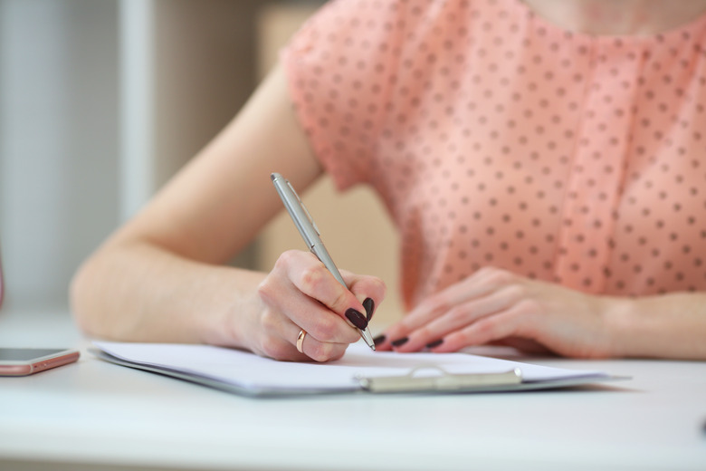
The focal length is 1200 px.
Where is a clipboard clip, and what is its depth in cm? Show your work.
Location: (440, 380)
Opposite edges: (358, 382), (521, 379)
Span in the image = √((521 − 358)² + (382 − 379)²) = 163 px
Actual span ≈ 9.9 cm
Distance = focal length × actual span ÷ span in the image = 1200 × 9.9 ÷ 163 = 72.9 cm
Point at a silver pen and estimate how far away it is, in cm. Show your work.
Location: (311, 235)
Opposite edges: (275, 173), (373, 349)
Span in the image = √((373 − 275)² + (349 − 173)²) = 201 px
Actual span ≈ 13.3 cm
Distance = focal length × actual span ÷ span in the image = 1200 × 13.3 ÷ 201 = 79.4 cm
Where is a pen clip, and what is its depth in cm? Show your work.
Location: (304, 208)
Opposite edges: (285, 178), (320, 235)
Span in the image = √((320 − 285)² + (235 − 178)²) = 67 px
Actual span ≈ 4.5 cm
Distance = focal length × actual span ÷ span in the image = 1200 × 4.5 ÷ 67 = 80.6 cm
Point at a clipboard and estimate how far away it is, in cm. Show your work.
Location: (342, 371)
Opposite edges: (89, 350), (617, 379)
Span in the image = √((617 − 89)² + (379 − 350)²) = 529 px
Actual span ≈ 33.4 cm
Distance = focal length × actual span ÷ span in the image = 1200 × 33.4 ÷ 529 = 75.8 cm
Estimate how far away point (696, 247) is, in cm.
116.1
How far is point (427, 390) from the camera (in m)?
0.724
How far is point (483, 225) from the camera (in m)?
1.176
